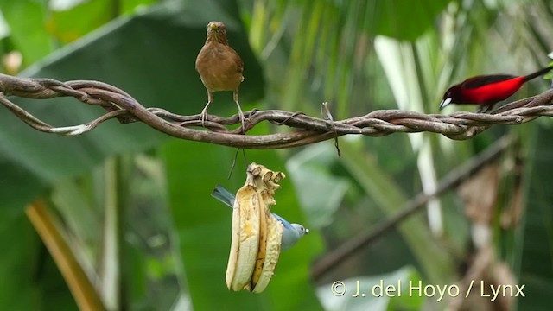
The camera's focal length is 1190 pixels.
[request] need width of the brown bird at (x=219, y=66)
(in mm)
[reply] 72 mm or so.
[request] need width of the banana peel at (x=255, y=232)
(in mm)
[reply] 69 mm or so.
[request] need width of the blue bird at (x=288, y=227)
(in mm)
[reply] 54 mm or so.
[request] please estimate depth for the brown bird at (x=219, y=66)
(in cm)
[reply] It's roughly 183.4 cm from the lens.
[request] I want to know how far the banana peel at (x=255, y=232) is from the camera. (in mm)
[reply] 1690 mm or so.
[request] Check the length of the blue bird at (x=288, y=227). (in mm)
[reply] Probably 148 mm.
